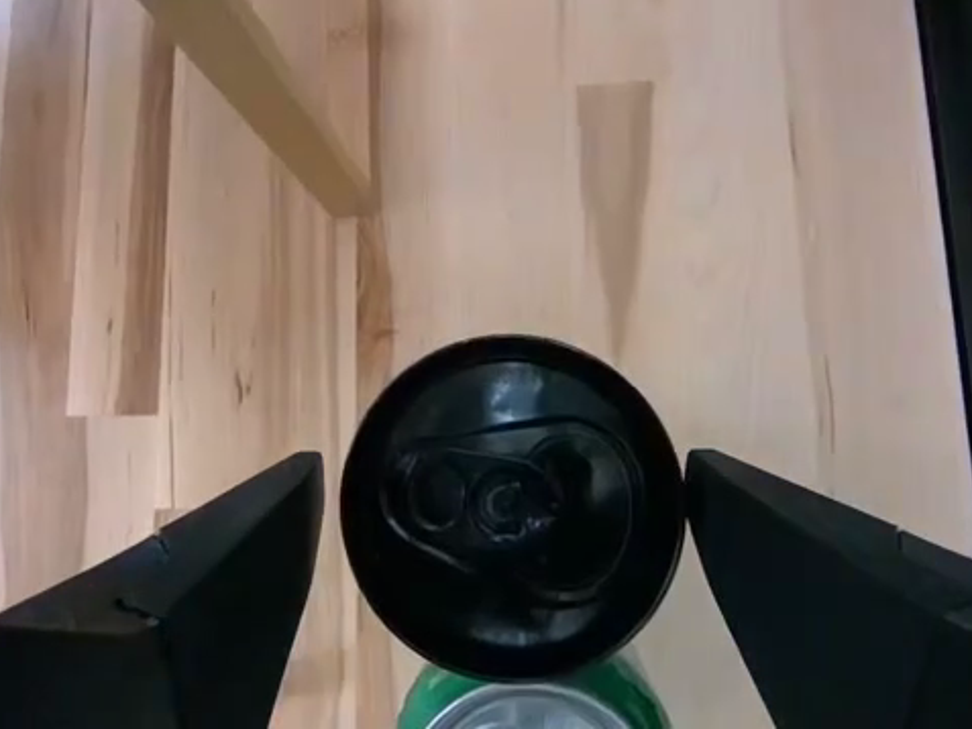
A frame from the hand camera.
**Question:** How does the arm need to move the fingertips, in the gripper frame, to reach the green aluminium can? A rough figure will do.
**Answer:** Right 2 cm, down 7 cm, forward 2 cm

